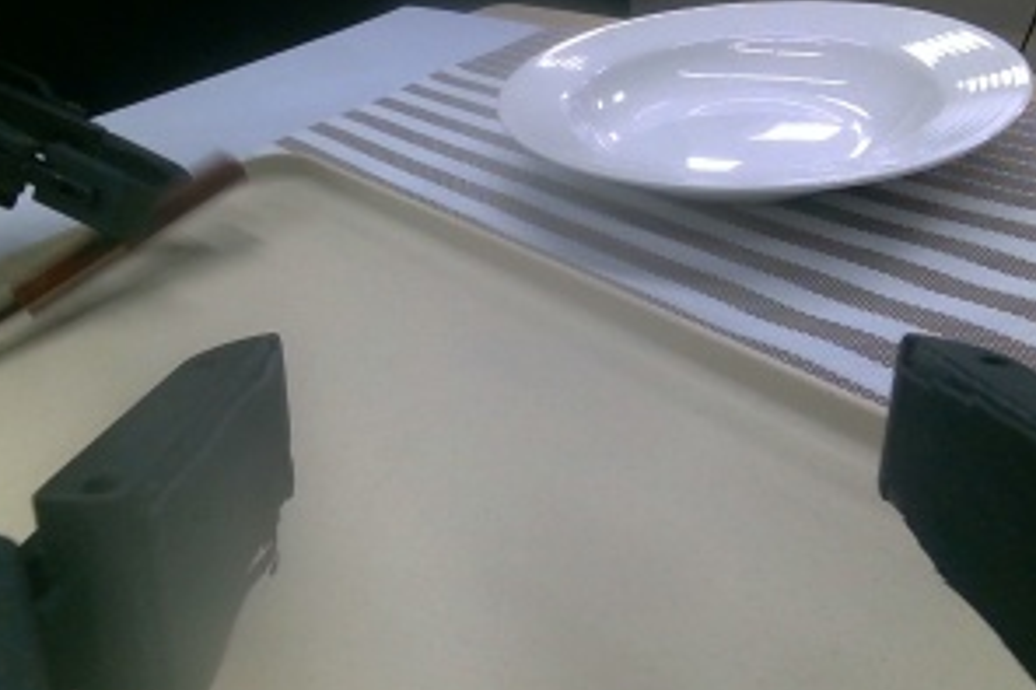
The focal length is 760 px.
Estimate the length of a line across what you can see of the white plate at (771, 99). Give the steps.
Actual size ≈ 19.9 cm
Edge pixels: (502, 115), (1029, 84)
Size in pixels = sqrt((1029 - 502)^2 + (115 - 84)^2) = 528 px
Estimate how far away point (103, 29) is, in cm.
73.2
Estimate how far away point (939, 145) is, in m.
0.257
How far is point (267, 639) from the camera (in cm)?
17.0
